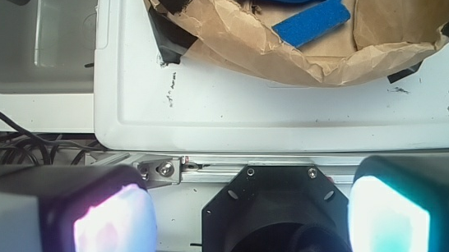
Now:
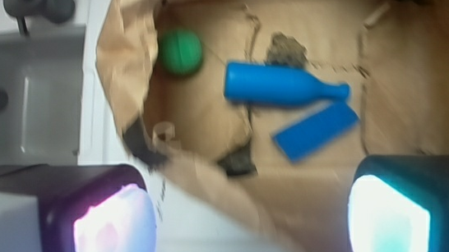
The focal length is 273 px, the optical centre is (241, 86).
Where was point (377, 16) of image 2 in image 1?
out of view
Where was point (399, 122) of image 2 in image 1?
[386, 24]
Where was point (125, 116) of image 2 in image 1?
out of view
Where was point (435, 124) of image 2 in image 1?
[418, 24]
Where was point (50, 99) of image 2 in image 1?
[63, 17]
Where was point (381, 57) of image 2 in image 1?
out of view
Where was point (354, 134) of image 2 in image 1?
[346, 30]
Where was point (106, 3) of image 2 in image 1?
out of view
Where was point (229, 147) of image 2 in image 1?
hidden
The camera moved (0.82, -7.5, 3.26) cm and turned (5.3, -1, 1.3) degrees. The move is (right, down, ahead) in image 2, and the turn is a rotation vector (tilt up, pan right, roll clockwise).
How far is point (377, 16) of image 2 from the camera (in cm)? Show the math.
Same point in image 1: out of view, so can't triangulate
Depth by eye ≈ 23.7 cm
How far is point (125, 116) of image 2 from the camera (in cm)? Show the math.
Same point in image 1: out of view, so can't triangulate
Depth by eye ≈ 14.4 cm
